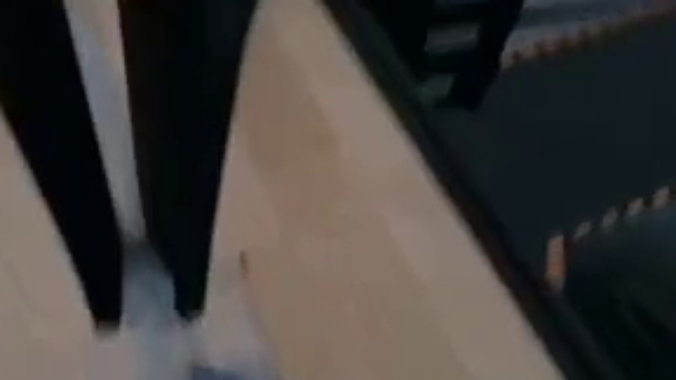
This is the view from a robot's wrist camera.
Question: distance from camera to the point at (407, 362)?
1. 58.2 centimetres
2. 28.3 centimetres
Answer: 2

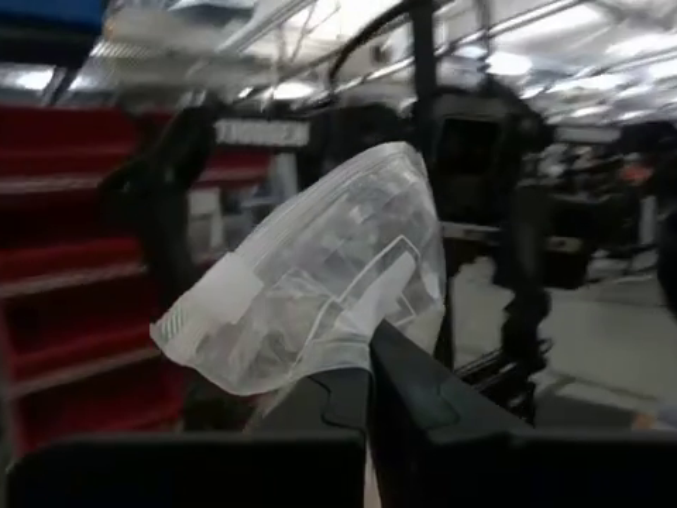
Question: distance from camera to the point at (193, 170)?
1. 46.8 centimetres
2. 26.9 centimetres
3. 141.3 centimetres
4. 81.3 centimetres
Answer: 1

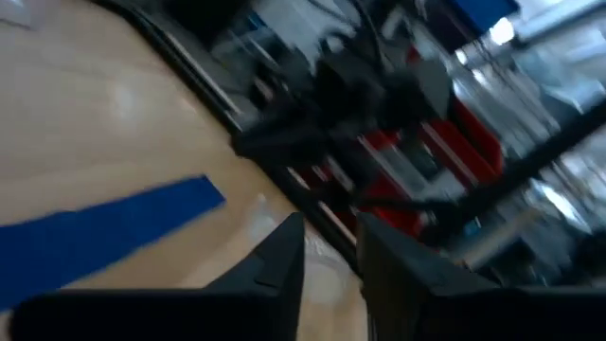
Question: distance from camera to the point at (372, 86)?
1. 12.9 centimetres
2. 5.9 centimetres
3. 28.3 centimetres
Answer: 3

